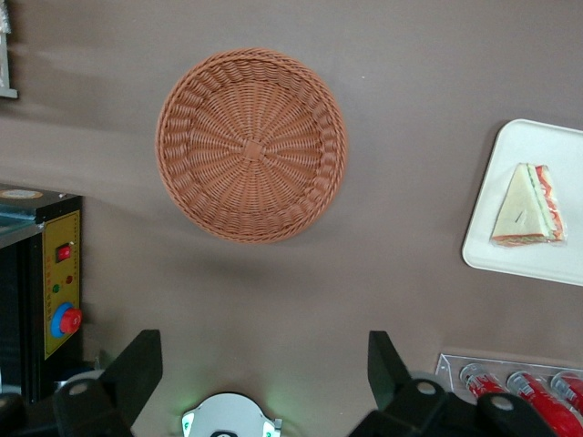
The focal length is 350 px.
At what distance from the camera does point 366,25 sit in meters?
0.547

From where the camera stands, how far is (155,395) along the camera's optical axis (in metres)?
0.710

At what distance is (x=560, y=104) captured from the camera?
582mm

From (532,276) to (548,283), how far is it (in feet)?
0.128

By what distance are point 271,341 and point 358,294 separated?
191mm

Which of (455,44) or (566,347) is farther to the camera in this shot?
(566,347)

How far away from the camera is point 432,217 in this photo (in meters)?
0.627

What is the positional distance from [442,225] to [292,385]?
0.427 meters

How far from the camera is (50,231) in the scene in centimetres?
52.4

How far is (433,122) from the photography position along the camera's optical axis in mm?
586

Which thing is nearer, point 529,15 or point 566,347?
point 529,15

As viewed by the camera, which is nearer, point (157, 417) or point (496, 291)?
point (496, 291)

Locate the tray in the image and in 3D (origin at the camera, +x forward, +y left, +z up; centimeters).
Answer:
(534,260), at (64.9, -44.4, -7.0)

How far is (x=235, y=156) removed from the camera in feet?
1.912

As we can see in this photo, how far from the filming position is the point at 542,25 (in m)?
0.552

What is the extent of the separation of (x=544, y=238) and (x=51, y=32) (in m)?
0.822

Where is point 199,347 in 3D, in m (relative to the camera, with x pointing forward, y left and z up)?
(0.684, 0.184, -0.241)

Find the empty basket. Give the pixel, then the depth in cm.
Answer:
[250, 146], 57.9 cm

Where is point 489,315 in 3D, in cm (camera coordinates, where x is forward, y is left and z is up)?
(67.7, -37.7, -17.8)

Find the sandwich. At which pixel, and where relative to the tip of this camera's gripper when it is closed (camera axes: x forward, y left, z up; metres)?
[526,205], offset (0.412, -0.394, 0.082)
